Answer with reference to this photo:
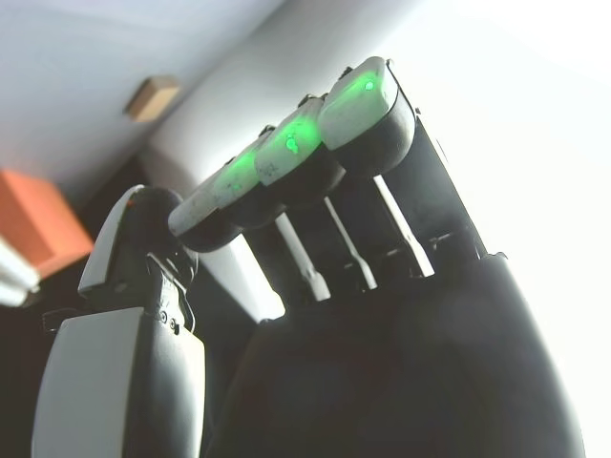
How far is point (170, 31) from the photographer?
27.4 cm

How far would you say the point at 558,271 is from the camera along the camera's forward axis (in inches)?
16.13

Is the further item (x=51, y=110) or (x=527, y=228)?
(x=527, y=228)

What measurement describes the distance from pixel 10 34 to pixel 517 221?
500 mm

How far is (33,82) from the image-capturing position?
225 millimetres

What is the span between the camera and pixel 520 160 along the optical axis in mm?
381

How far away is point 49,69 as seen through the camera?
8.77 inches

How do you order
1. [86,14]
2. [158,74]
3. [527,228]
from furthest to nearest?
1. [527,228]
2. [158,74]
3. [86,14]

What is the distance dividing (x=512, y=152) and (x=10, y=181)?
553 mm

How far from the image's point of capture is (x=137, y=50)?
0.877 feet

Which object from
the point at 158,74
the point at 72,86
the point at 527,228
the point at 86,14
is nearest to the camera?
the point at 86,14

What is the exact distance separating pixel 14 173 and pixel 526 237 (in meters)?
0.600

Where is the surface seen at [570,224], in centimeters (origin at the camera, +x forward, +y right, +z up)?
(38.7, 30.2, 2.3)

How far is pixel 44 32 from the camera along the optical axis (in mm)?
193

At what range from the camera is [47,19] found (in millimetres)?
186

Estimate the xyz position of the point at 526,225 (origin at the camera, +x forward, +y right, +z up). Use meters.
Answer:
(0.405, 0.257, 0.023)

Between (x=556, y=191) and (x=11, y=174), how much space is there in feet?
1.995

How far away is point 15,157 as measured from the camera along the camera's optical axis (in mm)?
299

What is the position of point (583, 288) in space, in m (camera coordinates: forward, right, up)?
(0.403, 0.333, -0.059)

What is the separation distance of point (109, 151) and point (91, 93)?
0.160 m

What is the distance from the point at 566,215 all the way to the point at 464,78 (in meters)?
0.208
